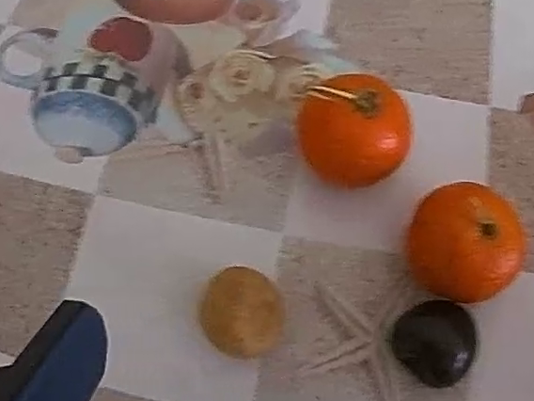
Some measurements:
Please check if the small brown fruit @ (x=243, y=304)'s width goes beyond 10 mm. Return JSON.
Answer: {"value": true}
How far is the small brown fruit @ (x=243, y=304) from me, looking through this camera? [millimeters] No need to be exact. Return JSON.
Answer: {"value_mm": 151}
